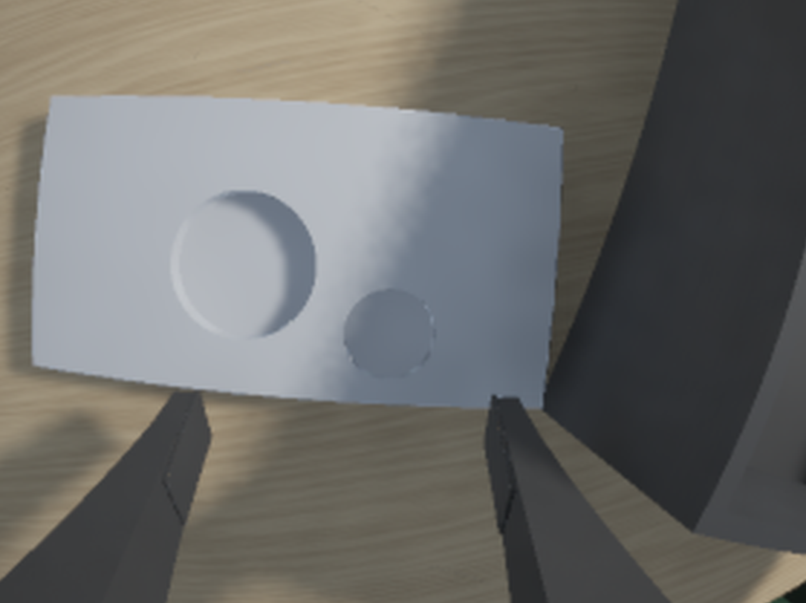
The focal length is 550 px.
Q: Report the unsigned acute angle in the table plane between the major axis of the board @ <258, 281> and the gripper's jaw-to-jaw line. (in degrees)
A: 4 deg
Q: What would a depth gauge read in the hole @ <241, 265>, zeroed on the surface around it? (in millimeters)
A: 8 millimetres
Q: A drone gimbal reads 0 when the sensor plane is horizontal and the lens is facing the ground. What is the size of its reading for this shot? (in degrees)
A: 8 deg
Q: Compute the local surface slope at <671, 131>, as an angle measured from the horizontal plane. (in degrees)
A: 90 deg
